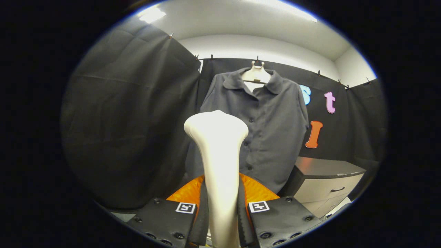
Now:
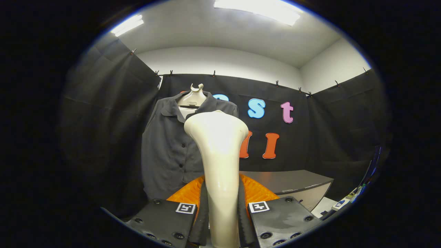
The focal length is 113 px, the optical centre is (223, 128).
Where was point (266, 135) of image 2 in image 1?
[311, 122]
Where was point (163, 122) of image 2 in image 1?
[226, 95]
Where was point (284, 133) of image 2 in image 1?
[326, 123]
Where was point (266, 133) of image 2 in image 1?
[311, 120]
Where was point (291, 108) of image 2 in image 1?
[333, 98]
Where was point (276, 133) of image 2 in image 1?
[320, 122]
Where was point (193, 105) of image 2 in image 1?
[258, 80]
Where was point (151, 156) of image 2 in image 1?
hidden
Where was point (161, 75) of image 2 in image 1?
[201, 60]
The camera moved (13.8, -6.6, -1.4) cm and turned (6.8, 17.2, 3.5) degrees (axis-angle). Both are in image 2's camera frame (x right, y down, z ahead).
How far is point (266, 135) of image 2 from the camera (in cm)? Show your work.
Same point in image 1: (311, 122)
Lens distortion: too large to triangulate
Estimated depth: about 112.2 cm
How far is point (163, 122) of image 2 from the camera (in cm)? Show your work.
Same point in image 1: (226, 95)
Lens distortion: too large to triangulate
Estimated depth: about 45.6 cm
